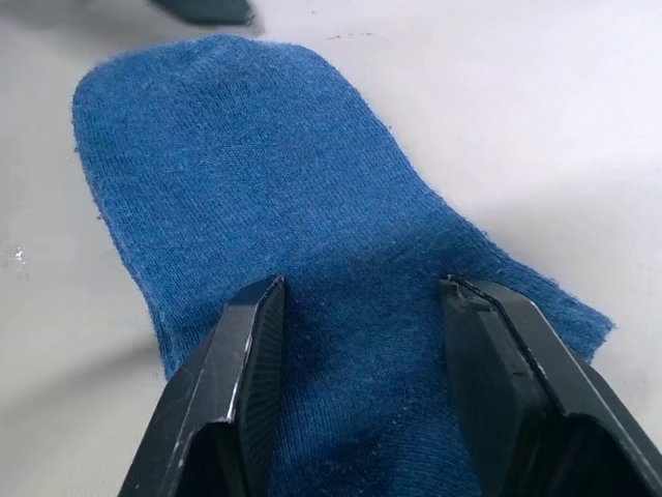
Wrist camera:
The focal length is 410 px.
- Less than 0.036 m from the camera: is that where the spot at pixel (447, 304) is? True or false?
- False.
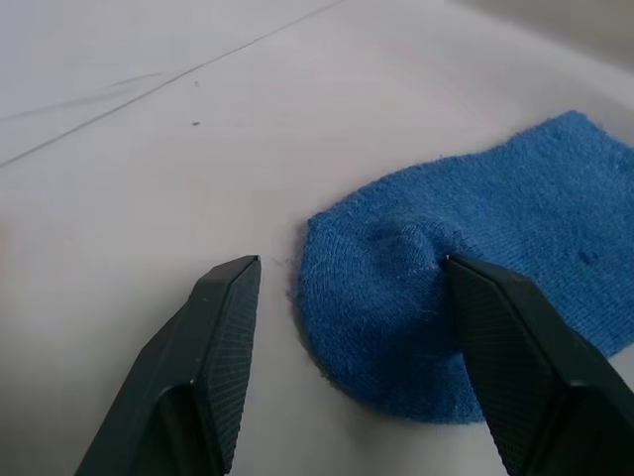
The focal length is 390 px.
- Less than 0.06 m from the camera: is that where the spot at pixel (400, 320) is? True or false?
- False.
